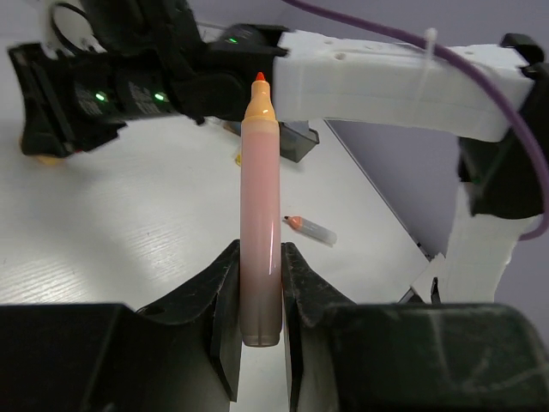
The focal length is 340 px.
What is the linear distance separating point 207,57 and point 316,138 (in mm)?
382

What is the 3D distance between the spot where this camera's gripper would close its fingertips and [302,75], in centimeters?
15.0

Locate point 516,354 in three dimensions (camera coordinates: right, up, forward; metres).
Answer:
(0.023, -0.014, 0.032)

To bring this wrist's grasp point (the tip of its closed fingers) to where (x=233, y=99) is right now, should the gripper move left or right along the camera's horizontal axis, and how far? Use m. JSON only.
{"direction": "left", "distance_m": 0.026}

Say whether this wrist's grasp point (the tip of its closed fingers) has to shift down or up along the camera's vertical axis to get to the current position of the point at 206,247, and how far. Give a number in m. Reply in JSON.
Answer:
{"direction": "down", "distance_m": 0.031}

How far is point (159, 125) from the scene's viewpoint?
1.626 feet

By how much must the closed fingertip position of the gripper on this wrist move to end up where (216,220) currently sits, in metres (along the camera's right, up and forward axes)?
(-0.077, 0.003, 0.310)

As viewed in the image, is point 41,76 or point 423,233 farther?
point 423,233

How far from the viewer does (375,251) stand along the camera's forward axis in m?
0.631

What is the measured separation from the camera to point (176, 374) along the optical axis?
0.151ft

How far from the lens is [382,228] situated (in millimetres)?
692

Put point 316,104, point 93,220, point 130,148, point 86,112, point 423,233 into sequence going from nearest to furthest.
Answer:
point 316,104 < point 86,112 < point 93,220 < point 130,148 < point 423,233

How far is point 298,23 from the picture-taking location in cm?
85.6

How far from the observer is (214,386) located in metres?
0.066

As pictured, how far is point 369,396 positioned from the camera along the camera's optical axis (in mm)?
30

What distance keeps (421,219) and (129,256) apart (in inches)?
25.17

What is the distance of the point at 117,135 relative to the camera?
0.354 meters

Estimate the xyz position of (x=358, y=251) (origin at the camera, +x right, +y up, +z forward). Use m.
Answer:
(0.145, -0.074, 0.601)

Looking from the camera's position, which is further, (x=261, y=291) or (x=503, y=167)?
(x=503, y=167)

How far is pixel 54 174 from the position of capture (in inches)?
14.40

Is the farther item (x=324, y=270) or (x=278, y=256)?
(x=324, y=270)

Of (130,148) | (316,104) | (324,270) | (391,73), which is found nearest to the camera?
(391,73)

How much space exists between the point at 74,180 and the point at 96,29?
0.629ft

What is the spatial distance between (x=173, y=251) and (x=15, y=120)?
23.0 cm

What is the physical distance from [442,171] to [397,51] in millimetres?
541

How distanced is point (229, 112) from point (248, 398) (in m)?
0.288

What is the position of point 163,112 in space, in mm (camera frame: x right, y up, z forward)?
(-96, 83, 281)
